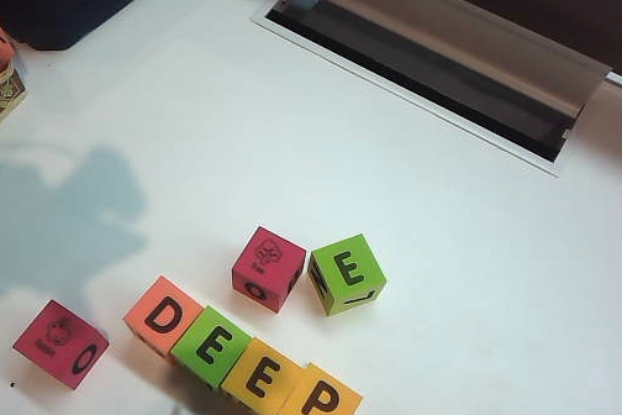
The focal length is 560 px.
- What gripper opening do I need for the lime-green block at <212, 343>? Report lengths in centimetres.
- around 4.9 cm
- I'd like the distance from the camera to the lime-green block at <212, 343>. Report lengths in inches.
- around 18.6 in
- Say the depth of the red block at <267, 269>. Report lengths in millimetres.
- around 500 mm
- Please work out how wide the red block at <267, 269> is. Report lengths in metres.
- around 0.054 m
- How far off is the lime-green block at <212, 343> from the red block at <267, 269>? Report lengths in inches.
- around 3.2 in
